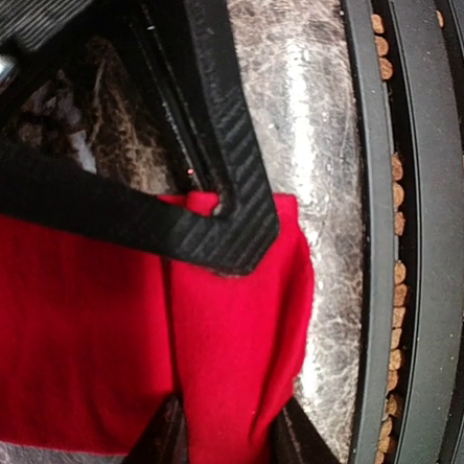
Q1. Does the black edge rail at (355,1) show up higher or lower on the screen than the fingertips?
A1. The black edge rail at (355,1) is higher in the camera image.

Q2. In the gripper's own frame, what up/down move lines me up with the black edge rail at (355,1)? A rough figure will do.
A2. Shift 0.11 metres up.

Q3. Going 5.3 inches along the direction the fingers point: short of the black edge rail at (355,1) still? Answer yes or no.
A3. no

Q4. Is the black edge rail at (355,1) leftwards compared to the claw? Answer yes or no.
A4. no

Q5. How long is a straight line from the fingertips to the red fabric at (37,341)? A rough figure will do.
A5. It's 0.06 metres.

